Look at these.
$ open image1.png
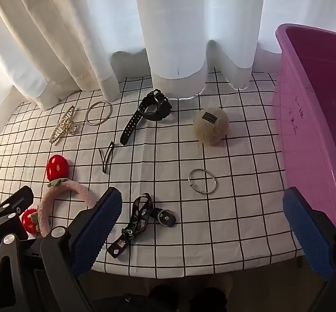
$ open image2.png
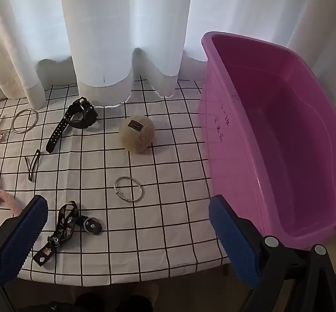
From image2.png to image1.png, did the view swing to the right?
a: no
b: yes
a
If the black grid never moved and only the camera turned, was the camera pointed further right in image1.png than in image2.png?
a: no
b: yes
a
